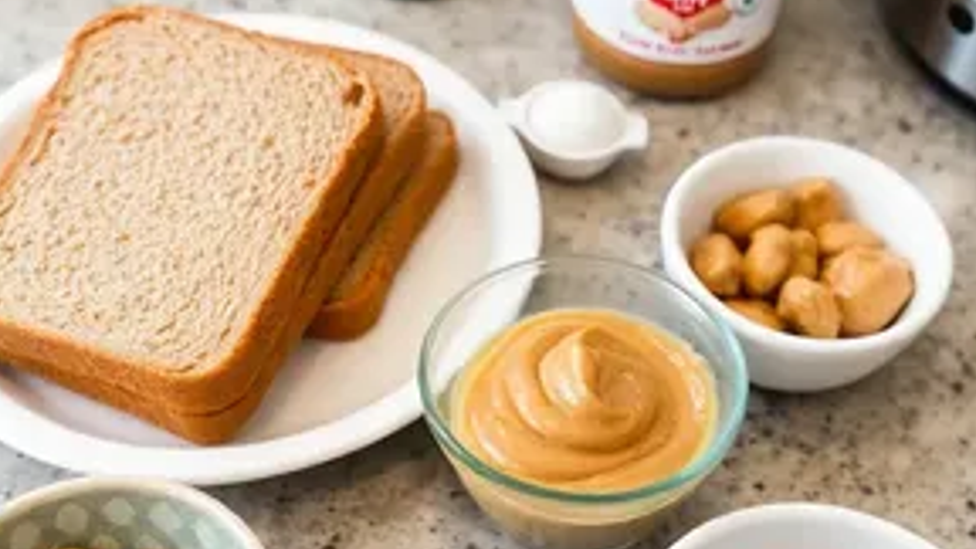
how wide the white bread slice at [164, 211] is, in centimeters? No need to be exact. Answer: 11 centimeters
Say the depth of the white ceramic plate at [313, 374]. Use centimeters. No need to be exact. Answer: 72 centimeters
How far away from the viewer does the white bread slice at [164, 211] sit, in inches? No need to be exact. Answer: 28 inches
